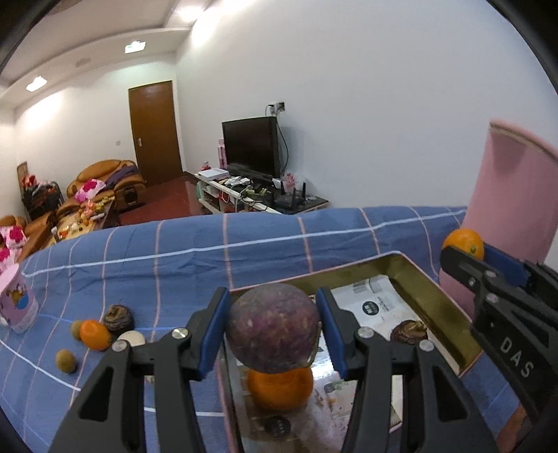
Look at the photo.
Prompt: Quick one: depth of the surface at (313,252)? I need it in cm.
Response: The depth is 23.6 cm.

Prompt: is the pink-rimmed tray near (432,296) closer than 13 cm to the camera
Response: No.

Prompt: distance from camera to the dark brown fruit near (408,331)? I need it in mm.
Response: That's 144 mm.

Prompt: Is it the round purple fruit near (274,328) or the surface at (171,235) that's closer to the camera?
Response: It looks like the round purple fruit near (274,328) is nearer.

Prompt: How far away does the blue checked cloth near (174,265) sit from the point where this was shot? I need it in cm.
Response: Around 22.7 cm.

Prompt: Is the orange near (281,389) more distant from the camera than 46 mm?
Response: Yes.

